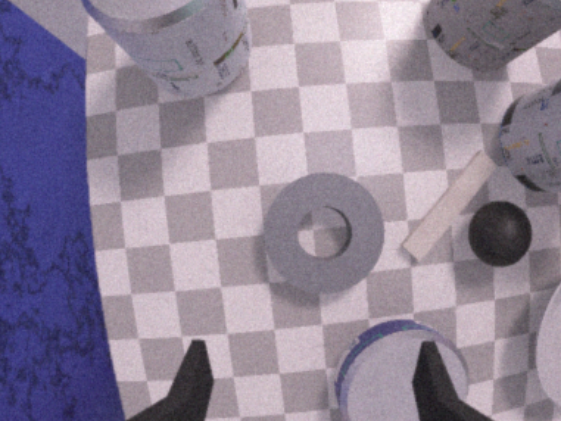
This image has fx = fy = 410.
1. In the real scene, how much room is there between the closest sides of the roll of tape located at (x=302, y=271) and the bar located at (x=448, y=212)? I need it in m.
0.016 m.
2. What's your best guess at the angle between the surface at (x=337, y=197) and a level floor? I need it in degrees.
1 degree.
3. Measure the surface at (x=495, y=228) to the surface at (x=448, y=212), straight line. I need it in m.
0.037 m.
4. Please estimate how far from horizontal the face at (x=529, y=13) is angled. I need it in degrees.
90 degrees.
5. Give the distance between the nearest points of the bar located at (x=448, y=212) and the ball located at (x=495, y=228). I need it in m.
0.008 m.
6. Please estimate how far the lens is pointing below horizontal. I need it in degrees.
89 degrees.
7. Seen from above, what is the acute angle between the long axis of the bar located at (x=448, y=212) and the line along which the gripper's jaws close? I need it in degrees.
48 degrees.
